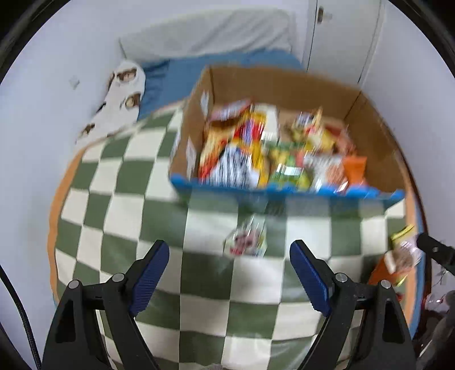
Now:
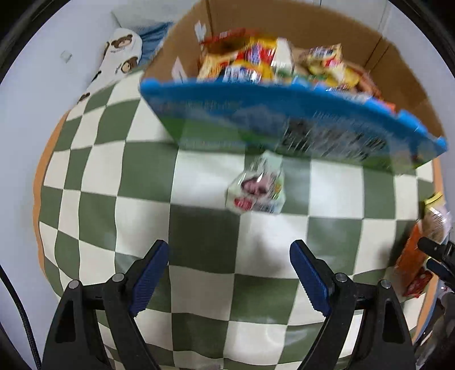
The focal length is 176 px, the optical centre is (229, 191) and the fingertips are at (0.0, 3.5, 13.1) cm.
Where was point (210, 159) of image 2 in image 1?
[211, 218]
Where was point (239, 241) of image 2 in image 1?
[233, 276]
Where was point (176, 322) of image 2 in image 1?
[183, 339]
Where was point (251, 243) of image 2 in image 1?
[243, 277]
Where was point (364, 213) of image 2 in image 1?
[331, 253]
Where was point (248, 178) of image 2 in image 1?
[239, 235]
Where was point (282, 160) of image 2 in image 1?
[265, 219]
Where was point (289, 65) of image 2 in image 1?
[275, 135]
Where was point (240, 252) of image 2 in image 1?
[234, 284]
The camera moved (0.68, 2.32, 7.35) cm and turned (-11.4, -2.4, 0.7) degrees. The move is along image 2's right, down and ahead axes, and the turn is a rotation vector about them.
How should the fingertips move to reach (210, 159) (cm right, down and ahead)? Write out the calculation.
In image 1: (211, 218)
Lens distortion: small
Corrected for the turn = (211, 218) rotated by (11.4, 2.4, -0.7) degrees = (219, 183)
Disparity in y = 183 - 159 = 24 px
Pixels from centre = 183 - 191 = -8 px
Depth = (focal length * move down - pixels from centre * move ahead) / disparity = (176 * 2.32 - (-8) * 7.35) / 24 = (408.32 - (-58.8)) / 24 = 467.12 / 24 = 19.5 cm
Right of the camera = (x - centre x) * depth / focal length = (210 - 229) * 19.5 / 176 = -2.1 cm
Down from the camera = (y - centre y) * depth / focal length = (159 - 191) * 19.5 / 176 = -3.5 cm
Offset = (right, down, depth) - fingertips = (-2.1, -3.5, 19.5) - (0.0, 3.5, 13.1) = (-2.1, -7.0, 6.4) cm
Between the fingers? no
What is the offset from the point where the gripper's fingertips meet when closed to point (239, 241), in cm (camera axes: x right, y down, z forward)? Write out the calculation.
In image 1: (233, 276)
Lens distortion: small
Corrected for the turn = (233, 276) rotated by (11.4, 2.4, -0.7) degrees = (241, 236)
Disparity in y = 236 - 241 = -5 px, too small to triangulate
Depth by eye ≈ 18.3 cm
Right of the camera = (x - centre x) * depth / focal length = (239 - 229) * 18.3 / 176 = 1.0 cm
Down from the camera = (y - centre y) * depth / focal length = (241 - 191) * 18.3 / 176 = 5.2 cm
Offset = (right, down, depth) - fingertips = (1.0, 5.2, 18.3) - (0.0, 3.5, 13.1) = (1.0, 1.7, 5.2) cm
Between the fingers? no
